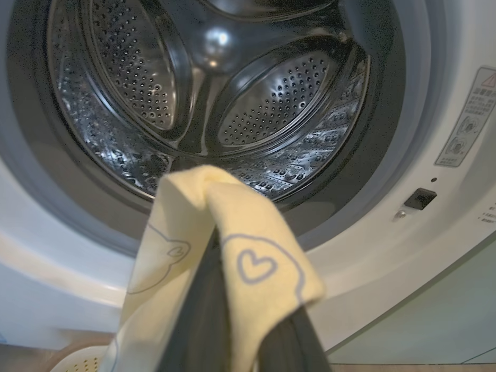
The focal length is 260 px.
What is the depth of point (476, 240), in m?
0.257
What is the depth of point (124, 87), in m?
0.502
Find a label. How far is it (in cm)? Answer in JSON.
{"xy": [490, 78], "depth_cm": 16.9}
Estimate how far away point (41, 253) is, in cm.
26.4
